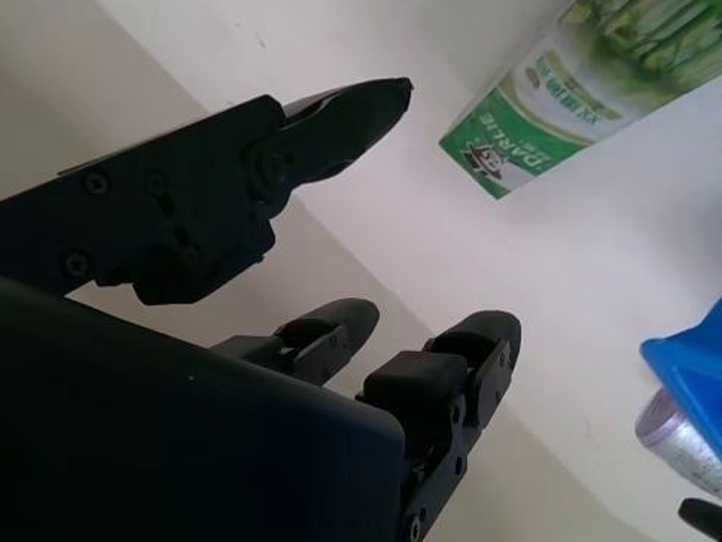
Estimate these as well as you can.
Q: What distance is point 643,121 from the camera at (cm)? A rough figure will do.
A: 18 centimeters
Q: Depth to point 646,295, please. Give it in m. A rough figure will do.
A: 0.27 meters
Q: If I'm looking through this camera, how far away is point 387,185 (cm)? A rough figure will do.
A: 39 centimeters
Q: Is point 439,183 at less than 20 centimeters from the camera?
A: no
